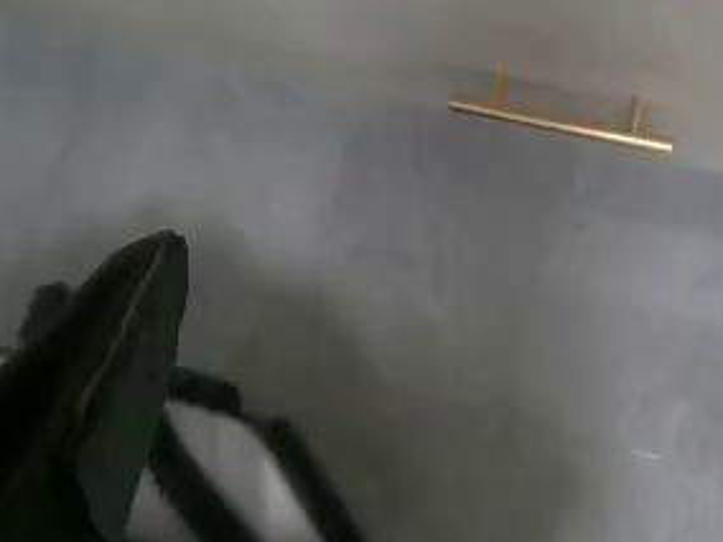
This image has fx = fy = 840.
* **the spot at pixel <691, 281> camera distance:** 27.0 in
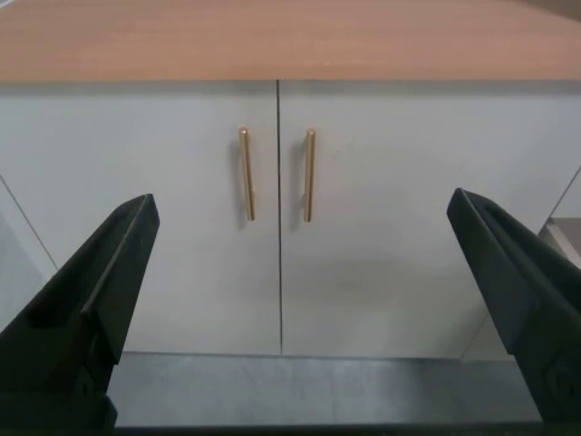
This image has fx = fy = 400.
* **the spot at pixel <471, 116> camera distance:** 18.5 in
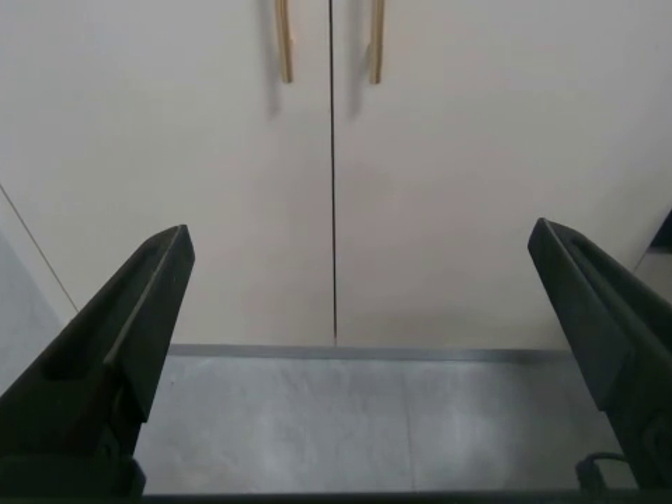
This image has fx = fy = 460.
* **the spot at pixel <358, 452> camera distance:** 28.4 in
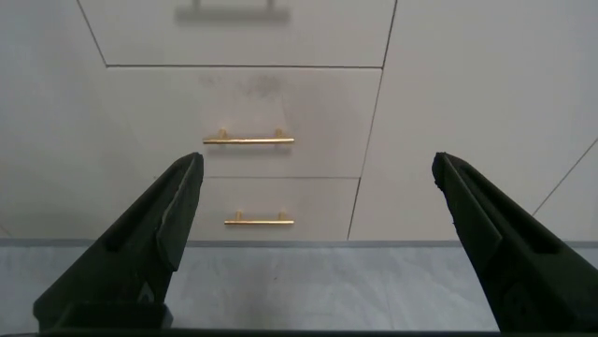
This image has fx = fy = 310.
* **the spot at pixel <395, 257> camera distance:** 31.1 in
